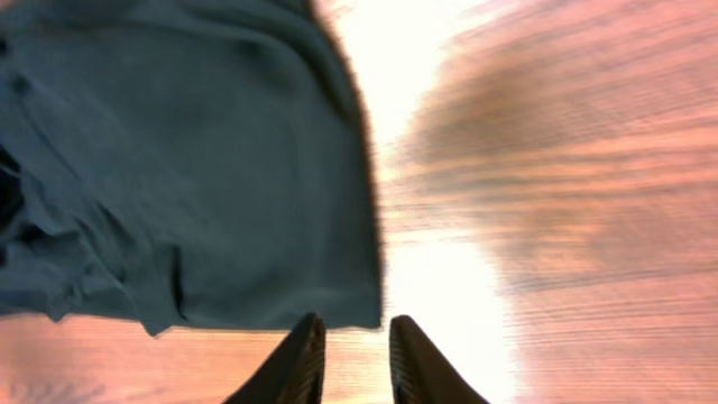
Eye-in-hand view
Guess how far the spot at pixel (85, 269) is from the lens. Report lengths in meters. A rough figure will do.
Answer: 0.28 meters
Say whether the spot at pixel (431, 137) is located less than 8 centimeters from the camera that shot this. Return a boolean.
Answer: false
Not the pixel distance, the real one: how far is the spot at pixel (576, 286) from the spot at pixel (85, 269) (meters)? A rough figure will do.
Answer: 0.34 meters
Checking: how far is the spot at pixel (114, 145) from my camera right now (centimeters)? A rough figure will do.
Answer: 22 centimeters
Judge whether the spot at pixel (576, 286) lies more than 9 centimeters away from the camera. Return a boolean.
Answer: true
